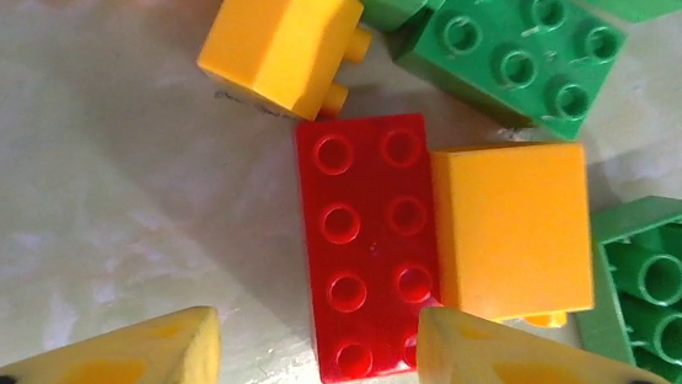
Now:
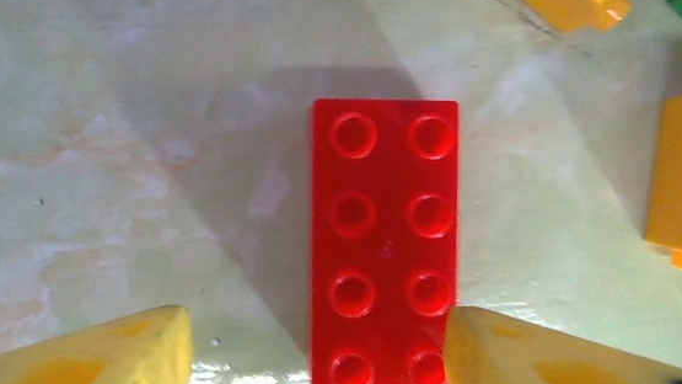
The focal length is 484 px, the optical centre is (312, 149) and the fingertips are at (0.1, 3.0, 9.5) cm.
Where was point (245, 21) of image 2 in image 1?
out of view
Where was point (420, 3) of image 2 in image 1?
[158, 120]
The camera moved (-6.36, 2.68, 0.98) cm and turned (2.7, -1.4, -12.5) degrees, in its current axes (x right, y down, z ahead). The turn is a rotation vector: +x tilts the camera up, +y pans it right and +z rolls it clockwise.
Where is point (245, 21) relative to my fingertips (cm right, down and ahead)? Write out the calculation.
Match in image 1: out of view, so can't triangulate
Depth by eye ≈ 11.9 cm
Right of the camera = (x − centre x) × depth ÷ focal length = (245 − 312) × 11.9 ÷ 484 = -1.6 cm
Down from the camera = (y − centre y) × depth ÷ focal length = (21 − 149) × 11.9 ÷ 484 = -3.1 cm
Offset = (right, down, depth) − fingertips = (-1.6, -3.1, 11.9) − (0.1, 3.0, 9.5) = (-1.7, -6.1, 2.4) cm
If I closed now, would that point be between the fingertips? no
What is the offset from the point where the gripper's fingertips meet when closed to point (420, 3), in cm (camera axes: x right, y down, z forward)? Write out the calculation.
Match in image 1: (158, 120)
Lens distortion: small
With the camera's turn undone = (158, 120) rotated by (-2.7, 1.4, 12.5) degrees = (179, 112)
Shift in x = 179 − 420 = -241 px
Pixels from centre = 179 − 312 = -133 px
Depth = (focal length × move right − pixels from centre × move ahead) ÷ shift = (484 × (-6.36) − (-133) × 0.98) ÷ (-241) = (-3078.24 − (-130.34)) ÷ (-241) = -2947.9 ÷ (-241) = 12.2 cm
Right of the camera = (x − centre x) × depth ÷ focal length = (420 − 312) × 12.2 ÷ 484 = 2.7 cm
Down from the camera = (y − centre y) × depth ÷ focal length = (3 − 149) × 12.2 ÷ 484 = -3.7 cm
Offset = (right, down, depth) − fingertips = (2.7, -3.7, 12.2) − (0.1, 3.0, 9.5) = (2.6, -6.7, 2.7) cm
If I closed now, would that point be between the fingertips? no
